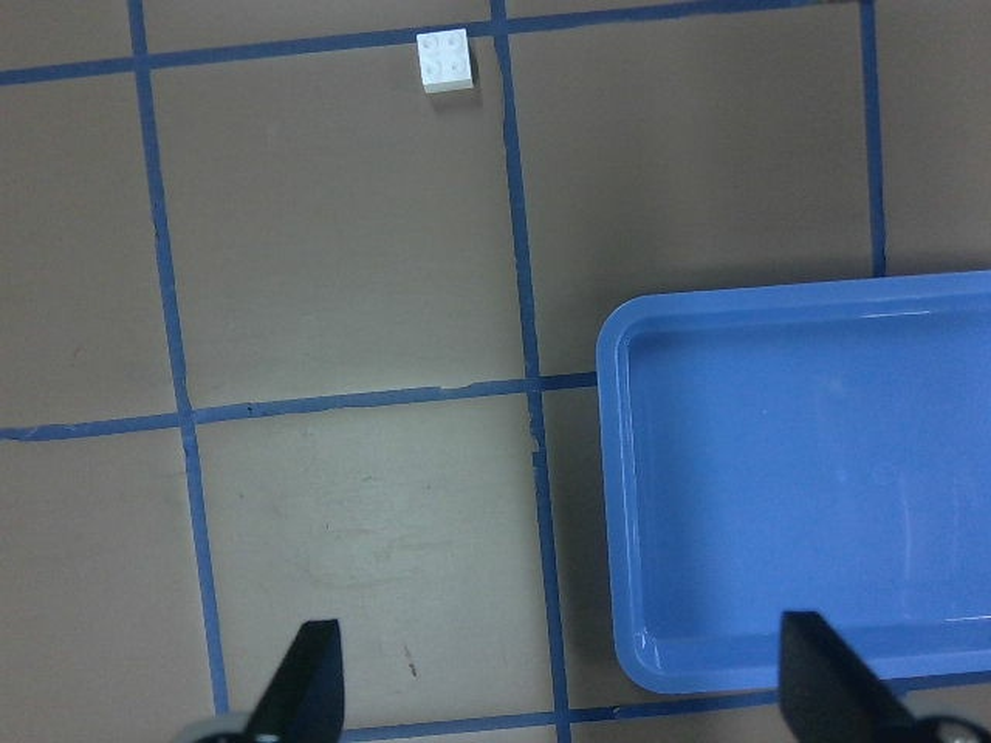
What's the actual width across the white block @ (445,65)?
3.1 cm
